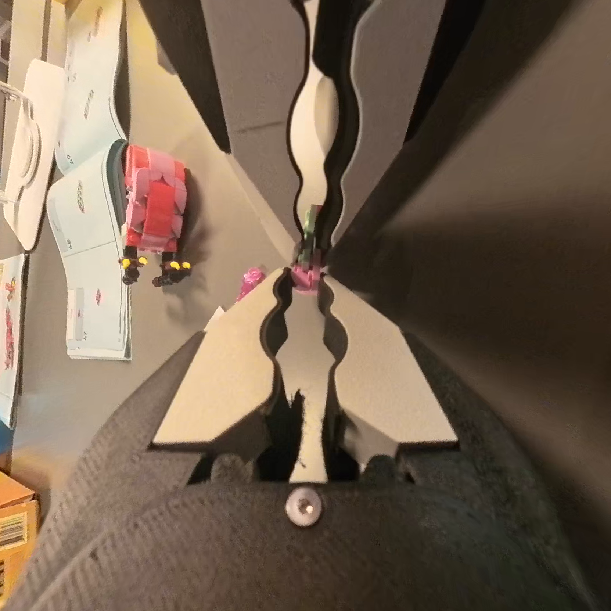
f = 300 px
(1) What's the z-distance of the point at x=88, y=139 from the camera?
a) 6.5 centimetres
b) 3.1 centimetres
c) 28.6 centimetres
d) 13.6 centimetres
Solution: c)
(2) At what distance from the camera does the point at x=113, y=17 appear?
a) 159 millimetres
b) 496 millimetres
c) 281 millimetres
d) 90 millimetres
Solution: c)
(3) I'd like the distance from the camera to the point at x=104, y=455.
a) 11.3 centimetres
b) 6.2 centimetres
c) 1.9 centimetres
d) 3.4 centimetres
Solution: b)
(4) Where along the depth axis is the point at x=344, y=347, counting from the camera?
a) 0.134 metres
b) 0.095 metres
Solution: b)
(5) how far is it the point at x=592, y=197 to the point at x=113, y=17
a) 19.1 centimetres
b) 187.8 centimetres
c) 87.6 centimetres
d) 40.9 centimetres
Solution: d)
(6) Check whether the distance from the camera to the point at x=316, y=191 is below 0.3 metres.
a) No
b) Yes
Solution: b)
